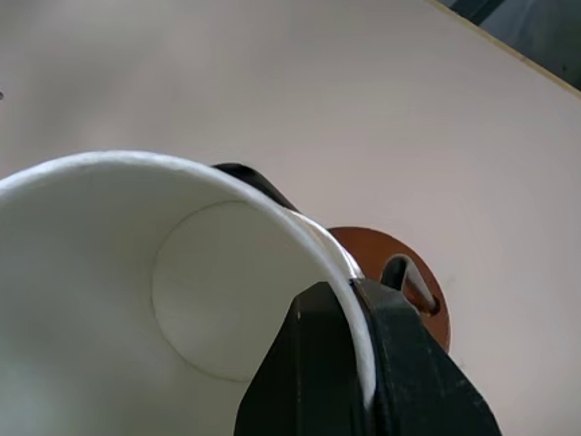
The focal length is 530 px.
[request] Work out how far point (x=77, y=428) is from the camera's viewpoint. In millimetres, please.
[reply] About 98 mm.
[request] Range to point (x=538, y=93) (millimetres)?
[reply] It's 277 mm away.
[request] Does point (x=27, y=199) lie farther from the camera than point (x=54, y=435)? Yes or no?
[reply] no
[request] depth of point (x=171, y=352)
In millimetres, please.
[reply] Maybe 139 mm.
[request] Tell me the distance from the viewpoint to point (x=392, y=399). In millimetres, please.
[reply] Looks like 59 mm.
